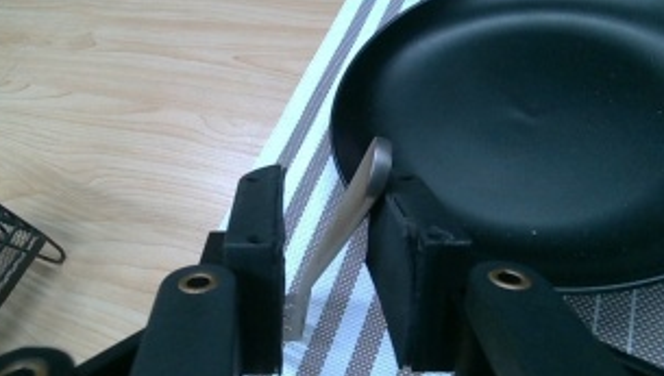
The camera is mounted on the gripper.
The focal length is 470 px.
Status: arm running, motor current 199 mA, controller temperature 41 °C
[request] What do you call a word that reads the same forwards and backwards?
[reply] A palindrome
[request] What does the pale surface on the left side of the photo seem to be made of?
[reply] It seems to be made of wood, or a laminate with a wood-grain look.
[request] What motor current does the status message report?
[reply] The status message reports a motor current of 199 mA.
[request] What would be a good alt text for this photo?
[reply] A robot gripper reaches down over a striped cloth beside a round black pan on a wooden surface.
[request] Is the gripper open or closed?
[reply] The gripper is open, with a clear gap between its two black fingers.
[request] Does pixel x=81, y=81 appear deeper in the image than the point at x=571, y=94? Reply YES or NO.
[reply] YES
